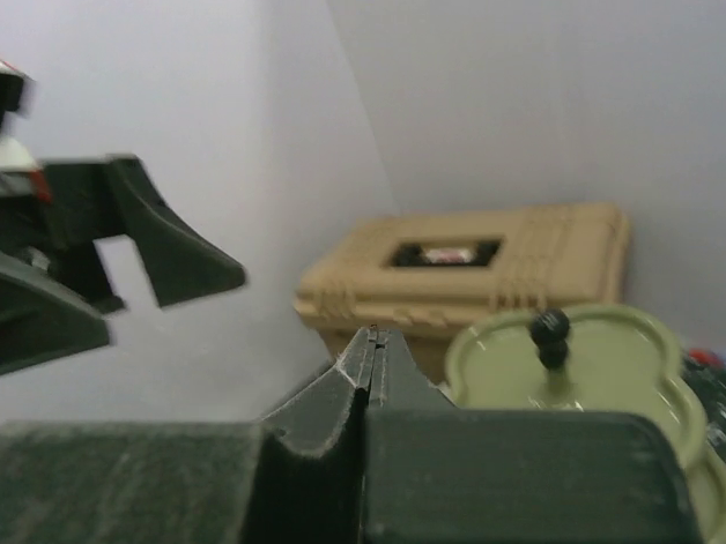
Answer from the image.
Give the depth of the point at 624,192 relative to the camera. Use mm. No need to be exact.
It's roughly 644 mm from the lens.
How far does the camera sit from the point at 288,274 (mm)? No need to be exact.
Around 897 mm.
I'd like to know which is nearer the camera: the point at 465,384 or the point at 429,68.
The point at 465,384 sits closer.
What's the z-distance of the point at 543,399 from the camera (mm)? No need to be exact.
Somewhere near 369 mm.
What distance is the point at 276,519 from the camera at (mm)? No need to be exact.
It's 42 mm away.
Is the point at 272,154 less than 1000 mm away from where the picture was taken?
Yes
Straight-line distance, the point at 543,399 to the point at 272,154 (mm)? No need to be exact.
Close to 618 mm.
